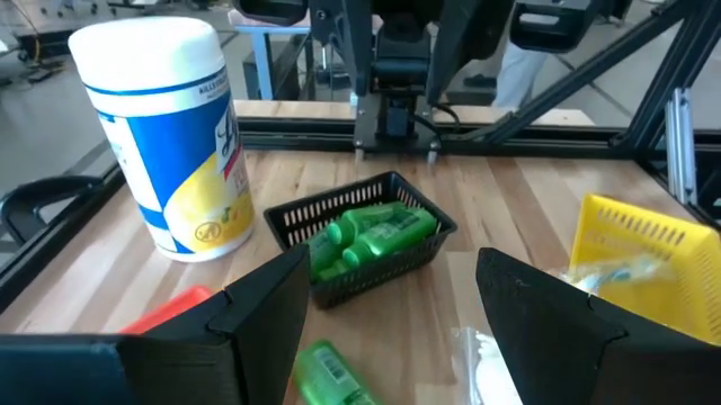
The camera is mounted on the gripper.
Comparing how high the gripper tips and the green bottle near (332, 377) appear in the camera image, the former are higher.
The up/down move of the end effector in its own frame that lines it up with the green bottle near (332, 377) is 0.15 m down.
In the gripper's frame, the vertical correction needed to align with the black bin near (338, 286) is 0.11 m down.
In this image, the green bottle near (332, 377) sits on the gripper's left.
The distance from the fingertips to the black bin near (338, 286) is 0.20 m.
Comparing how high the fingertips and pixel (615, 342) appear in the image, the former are higher.
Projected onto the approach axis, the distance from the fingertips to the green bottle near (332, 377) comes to 0.10 m.
